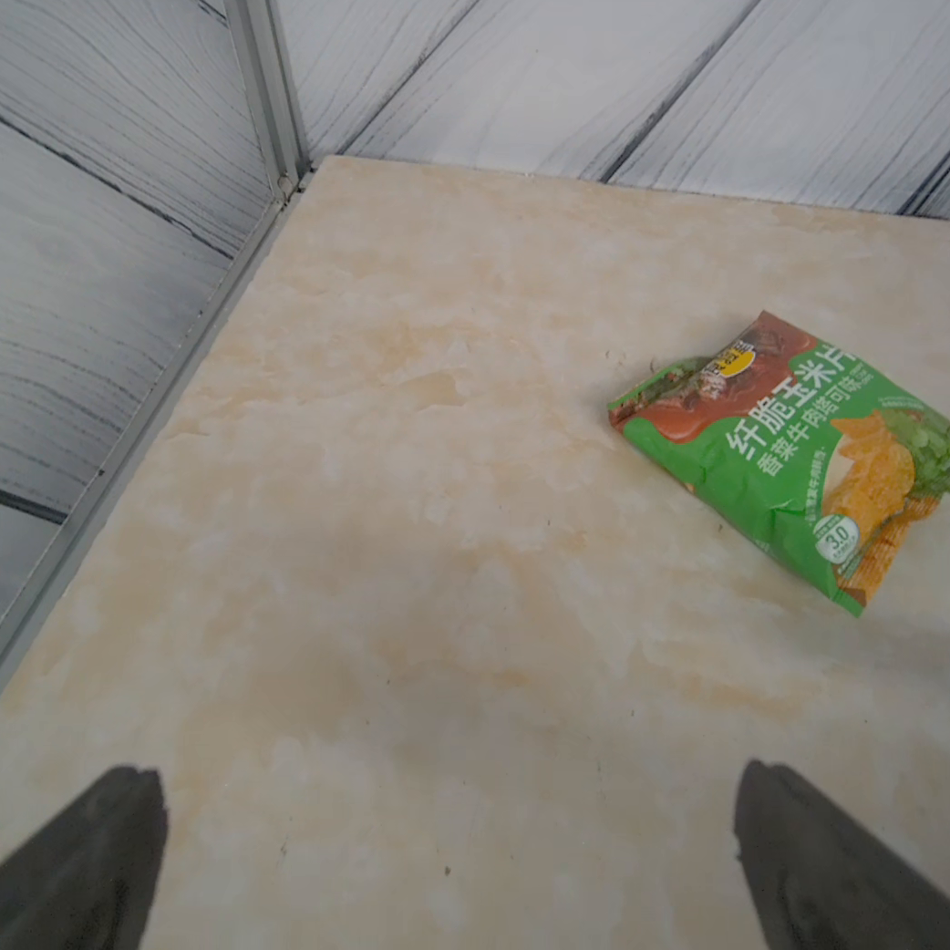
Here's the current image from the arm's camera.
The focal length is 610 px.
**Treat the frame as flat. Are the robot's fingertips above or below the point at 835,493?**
Below

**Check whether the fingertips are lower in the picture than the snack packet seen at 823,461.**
Yes

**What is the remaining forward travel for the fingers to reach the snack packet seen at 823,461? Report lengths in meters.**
0.182 m

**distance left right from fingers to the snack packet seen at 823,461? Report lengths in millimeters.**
Right by 179 mm

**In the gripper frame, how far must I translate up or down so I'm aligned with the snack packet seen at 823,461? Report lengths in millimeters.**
Down by 47 mm

